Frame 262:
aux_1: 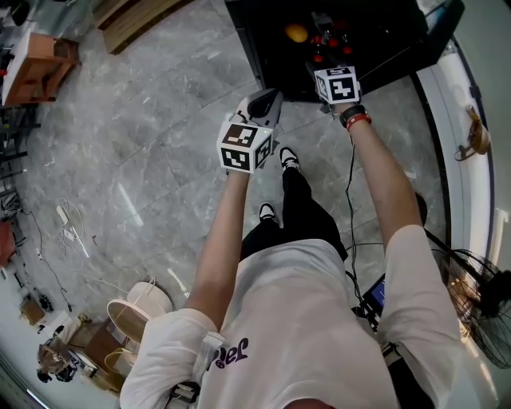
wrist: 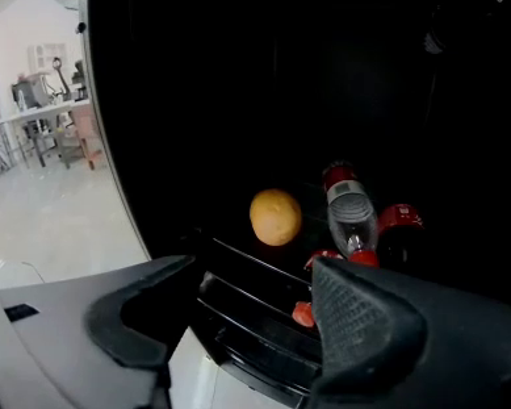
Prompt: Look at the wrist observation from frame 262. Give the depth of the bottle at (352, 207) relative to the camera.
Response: The bottle at (352, 207) sits about 11 in away.

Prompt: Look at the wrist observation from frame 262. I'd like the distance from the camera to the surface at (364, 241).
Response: It's about 9 in away.

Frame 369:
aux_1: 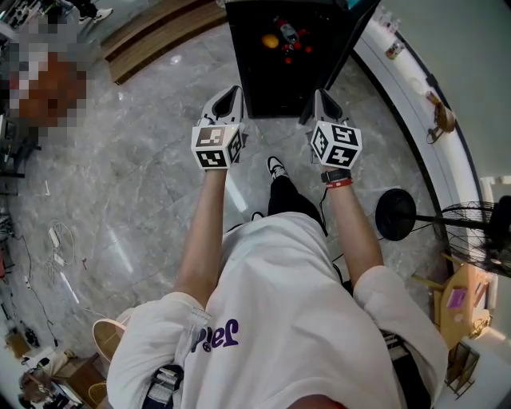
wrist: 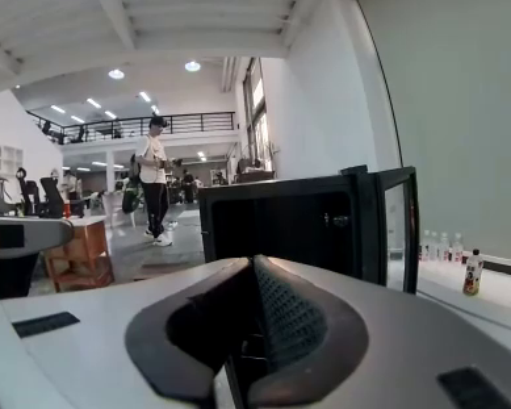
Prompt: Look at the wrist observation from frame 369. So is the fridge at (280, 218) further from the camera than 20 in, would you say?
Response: yes

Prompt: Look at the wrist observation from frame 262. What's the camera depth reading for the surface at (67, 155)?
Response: Close to 85 in.

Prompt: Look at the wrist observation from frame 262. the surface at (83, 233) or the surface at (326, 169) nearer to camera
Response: The surface at (326, 169), I think.

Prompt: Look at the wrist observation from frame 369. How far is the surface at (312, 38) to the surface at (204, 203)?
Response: Approximately 88 in.

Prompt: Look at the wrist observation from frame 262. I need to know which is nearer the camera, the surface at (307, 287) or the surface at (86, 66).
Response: The surface at (86, 66), by the look of it.

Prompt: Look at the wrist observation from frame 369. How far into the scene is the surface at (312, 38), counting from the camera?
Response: I'd estimate 65 in.

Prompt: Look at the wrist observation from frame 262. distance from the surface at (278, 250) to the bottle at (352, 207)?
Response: That's roughly 5 in.

